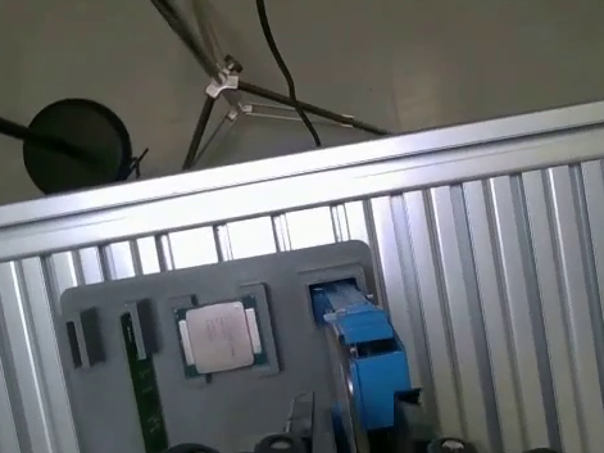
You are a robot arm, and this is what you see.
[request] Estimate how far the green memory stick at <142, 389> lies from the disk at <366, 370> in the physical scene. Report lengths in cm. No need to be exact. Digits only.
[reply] 19
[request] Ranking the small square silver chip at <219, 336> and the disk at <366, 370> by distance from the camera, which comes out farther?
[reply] small square silver chip
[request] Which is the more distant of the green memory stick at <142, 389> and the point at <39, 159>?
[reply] point at <39, 159>
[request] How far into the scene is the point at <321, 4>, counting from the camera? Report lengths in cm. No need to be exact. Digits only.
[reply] 116
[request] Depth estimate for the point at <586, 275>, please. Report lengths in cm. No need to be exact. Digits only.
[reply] 34
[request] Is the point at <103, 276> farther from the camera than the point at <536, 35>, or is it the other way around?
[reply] point at <536, 35>
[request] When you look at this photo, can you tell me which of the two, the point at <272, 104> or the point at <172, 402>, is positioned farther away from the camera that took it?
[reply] point at <272, 104>
